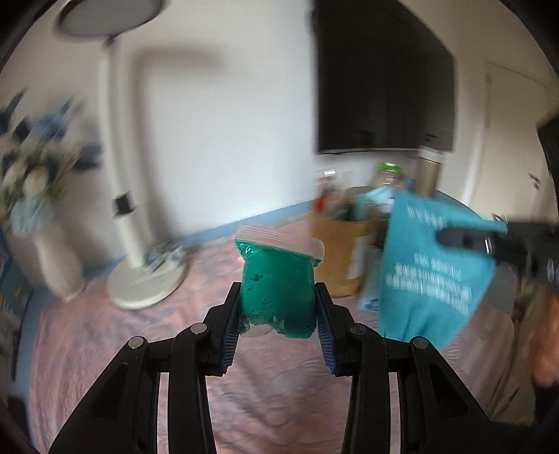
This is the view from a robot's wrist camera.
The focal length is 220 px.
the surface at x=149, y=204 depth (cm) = 37.7
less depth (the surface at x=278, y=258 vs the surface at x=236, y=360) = surface at x=278, y=258
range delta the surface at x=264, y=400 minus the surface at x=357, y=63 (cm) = -17.2
